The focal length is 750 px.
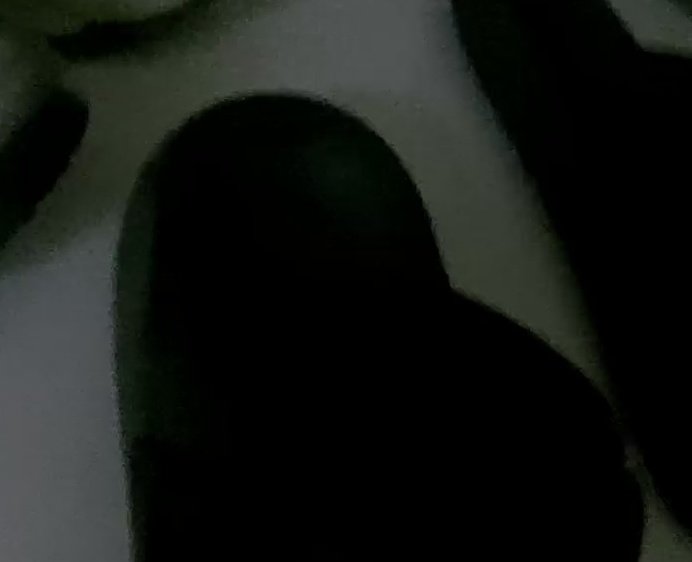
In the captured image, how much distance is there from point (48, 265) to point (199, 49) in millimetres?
106

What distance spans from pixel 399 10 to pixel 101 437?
0.231 meters

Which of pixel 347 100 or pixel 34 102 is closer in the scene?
pixel 34 102

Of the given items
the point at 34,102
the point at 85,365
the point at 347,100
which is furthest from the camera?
the point at 347,100

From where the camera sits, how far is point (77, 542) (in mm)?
178

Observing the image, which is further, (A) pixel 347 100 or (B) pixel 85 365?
(A) pixel 347 100

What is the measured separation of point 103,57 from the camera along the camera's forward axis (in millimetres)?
249

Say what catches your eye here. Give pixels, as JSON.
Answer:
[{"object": "black slipper", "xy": [351, 410]}]

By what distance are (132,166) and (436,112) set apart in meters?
0.129

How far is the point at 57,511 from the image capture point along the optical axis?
0.179 m

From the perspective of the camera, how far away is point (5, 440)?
7.16 inches

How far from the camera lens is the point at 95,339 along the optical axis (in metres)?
0.204

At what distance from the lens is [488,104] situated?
292mm

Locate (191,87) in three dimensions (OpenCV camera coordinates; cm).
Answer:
(-5.5, -7.1, 25.7)

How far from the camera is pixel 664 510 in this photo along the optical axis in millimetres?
244

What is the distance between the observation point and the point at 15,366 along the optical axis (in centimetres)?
19.2

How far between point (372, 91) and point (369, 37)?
0.106 feet

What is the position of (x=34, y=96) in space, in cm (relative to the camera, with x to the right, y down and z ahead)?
(-7.2, -4.6, 16.0)
